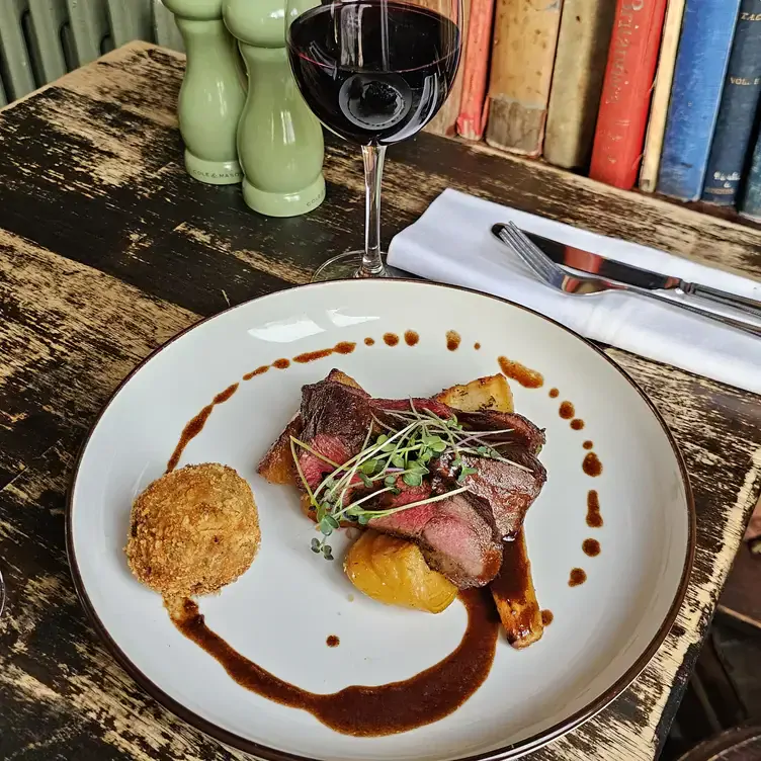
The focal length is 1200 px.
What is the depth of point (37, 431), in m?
0.600
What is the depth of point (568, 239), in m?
0.715
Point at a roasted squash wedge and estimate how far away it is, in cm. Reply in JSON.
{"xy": [397, 574], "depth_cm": 50.2}
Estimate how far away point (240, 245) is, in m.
0.732
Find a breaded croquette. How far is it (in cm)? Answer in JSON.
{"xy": [193, 531], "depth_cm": 50.0}
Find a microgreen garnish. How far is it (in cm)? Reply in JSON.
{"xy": [394, 468], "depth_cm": 52.9}
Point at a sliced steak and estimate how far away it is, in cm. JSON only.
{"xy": [451, 537], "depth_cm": 50.8}
